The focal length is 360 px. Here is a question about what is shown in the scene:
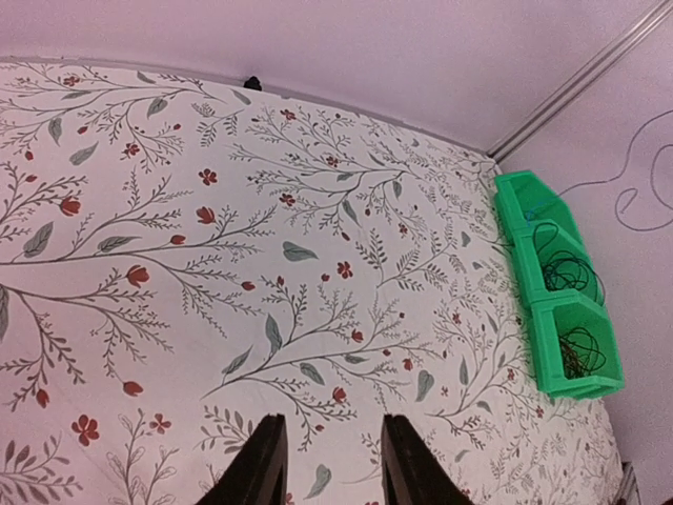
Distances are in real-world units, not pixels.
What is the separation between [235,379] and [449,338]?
22.1cm

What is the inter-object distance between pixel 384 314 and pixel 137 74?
33.7 centimetres

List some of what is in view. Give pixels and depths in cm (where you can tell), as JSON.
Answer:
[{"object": "green bin", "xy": [547, 348], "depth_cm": 37.7}, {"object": "blue cable", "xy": [631, 201]}]

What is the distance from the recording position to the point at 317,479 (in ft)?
0.677

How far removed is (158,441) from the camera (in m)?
0.170

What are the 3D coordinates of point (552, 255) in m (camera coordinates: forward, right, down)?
(0.503, 0.351, 0.011)

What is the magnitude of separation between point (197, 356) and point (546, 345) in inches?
15.40

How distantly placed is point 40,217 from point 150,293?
99mm

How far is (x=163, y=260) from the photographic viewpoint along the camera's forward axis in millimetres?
229

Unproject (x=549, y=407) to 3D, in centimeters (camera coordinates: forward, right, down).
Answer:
(38.1, 28.3, 20.9)

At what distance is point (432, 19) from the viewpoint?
0.388 meters

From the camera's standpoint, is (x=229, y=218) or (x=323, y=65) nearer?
(x=229, y=218)

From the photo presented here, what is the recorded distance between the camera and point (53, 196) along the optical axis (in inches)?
7.90

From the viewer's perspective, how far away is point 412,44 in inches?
16.58

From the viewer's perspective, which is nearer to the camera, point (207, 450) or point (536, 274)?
point (207, 450)

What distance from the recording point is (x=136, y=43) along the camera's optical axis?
11.94 inches

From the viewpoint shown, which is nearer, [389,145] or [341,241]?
[341,241]

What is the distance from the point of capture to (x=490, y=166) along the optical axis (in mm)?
648
